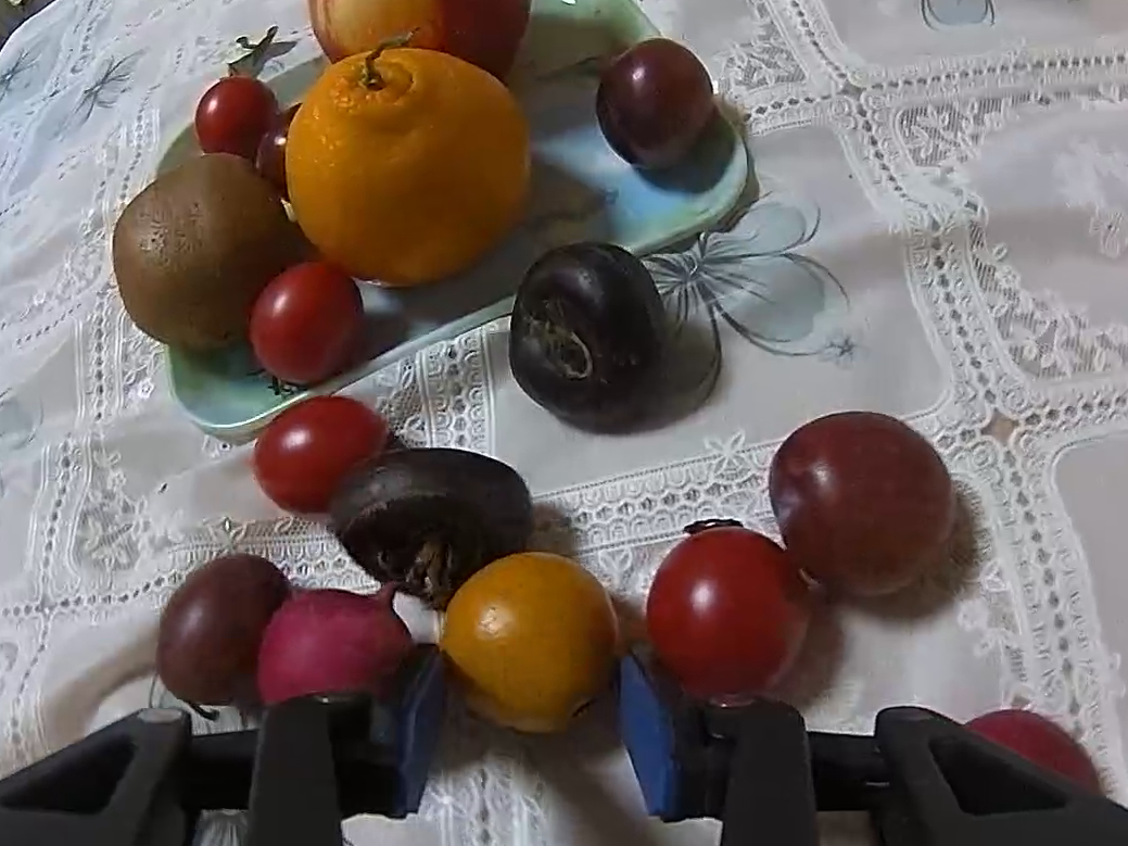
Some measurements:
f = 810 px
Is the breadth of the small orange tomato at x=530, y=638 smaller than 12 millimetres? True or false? False
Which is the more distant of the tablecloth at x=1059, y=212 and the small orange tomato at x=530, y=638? The tablecloth is farther.
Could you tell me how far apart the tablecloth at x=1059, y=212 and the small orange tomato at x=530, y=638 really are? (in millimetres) The distance is about 185 millimetres.
